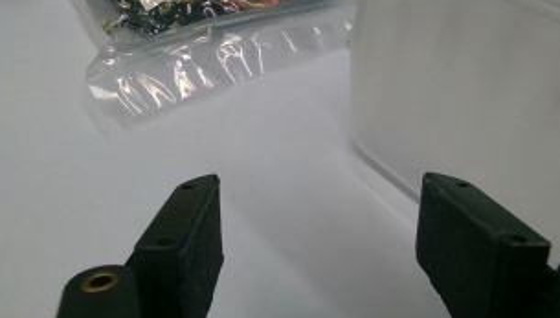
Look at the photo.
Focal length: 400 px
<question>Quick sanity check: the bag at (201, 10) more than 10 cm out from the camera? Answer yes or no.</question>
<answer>Yes</answer>
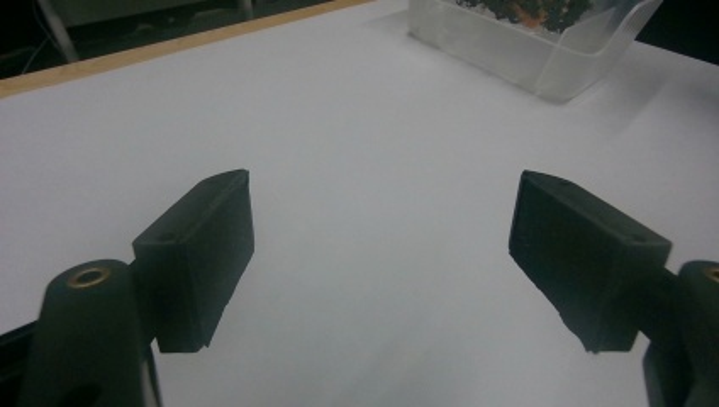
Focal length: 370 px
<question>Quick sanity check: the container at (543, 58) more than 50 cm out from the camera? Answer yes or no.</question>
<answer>No</answer>
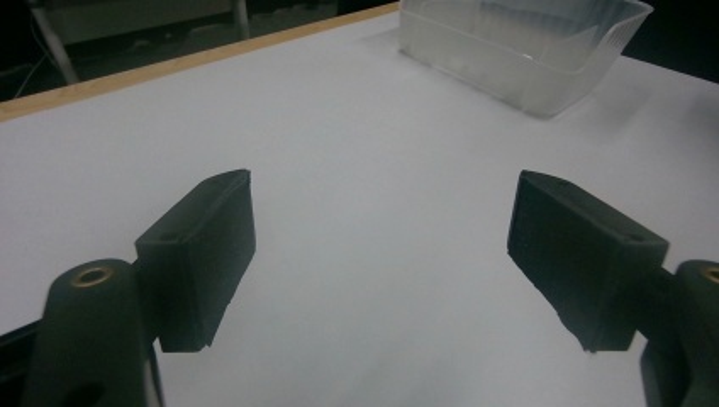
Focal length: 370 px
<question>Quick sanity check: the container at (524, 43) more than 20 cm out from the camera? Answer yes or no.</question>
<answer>Yes</answer>
